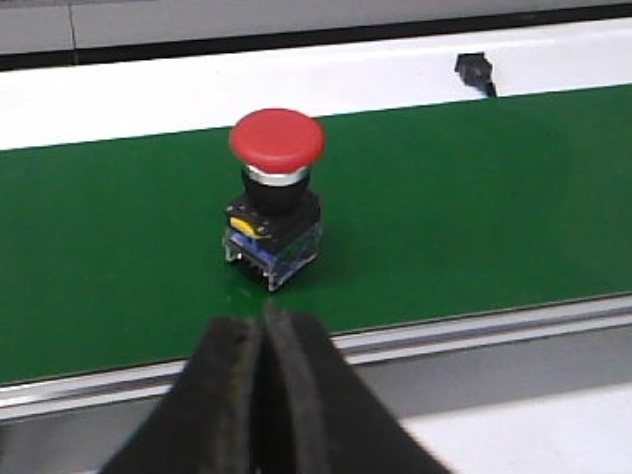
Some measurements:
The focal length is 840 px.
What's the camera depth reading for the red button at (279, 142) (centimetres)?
About 33.4cm

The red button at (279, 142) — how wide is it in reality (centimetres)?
About 3.7cm

